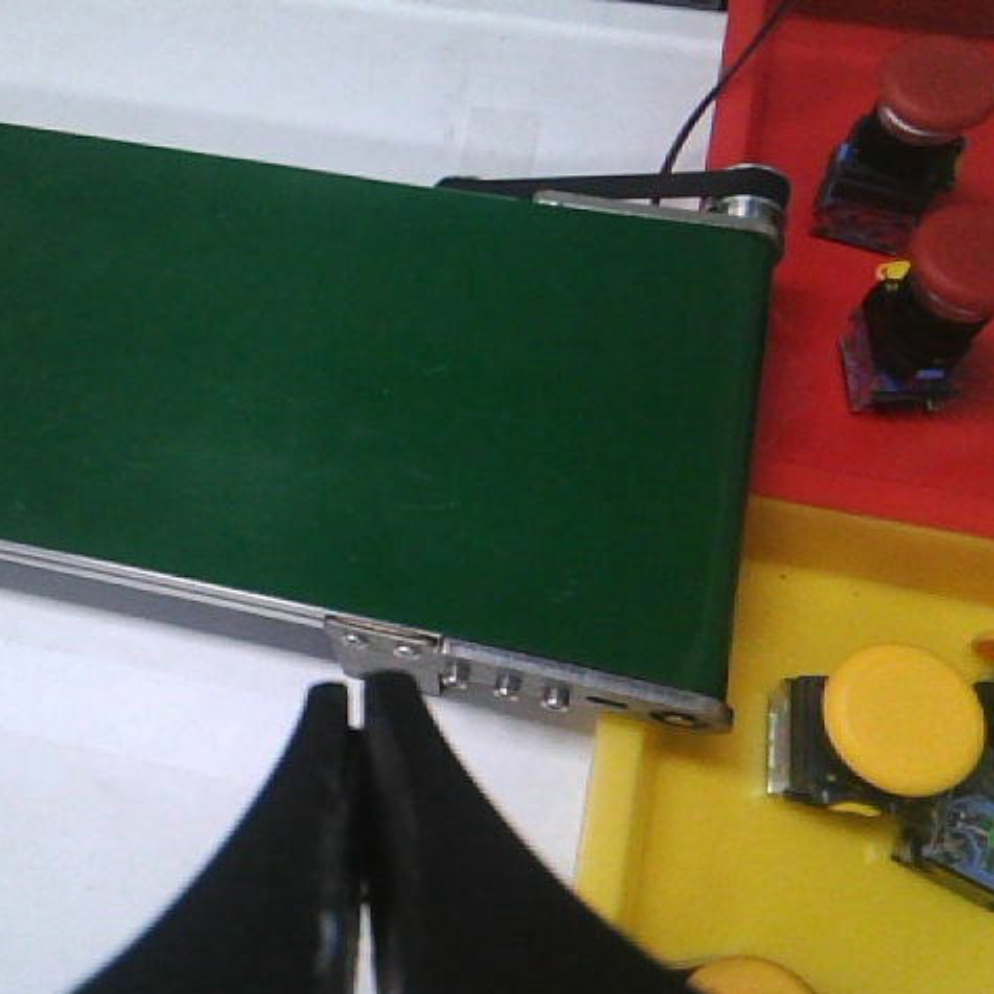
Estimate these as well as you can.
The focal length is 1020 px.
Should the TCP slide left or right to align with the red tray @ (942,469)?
Right
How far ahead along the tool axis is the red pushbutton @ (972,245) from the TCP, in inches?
8.1 in
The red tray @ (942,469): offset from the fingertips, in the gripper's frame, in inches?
Right by 8.0 in / down by 2.1 in / forward by 9.4 in
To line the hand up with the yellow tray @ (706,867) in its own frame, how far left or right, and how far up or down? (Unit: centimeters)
Right by 10.6 cm / down by 15.3 cm
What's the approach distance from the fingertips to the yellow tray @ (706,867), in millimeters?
156 mm
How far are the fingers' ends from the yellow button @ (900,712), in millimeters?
194 mm
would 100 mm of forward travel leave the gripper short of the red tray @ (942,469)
Yes
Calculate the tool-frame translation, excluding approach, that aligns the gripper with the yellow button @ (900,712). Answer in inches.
Right by 5.3 in / down by 2.9 in
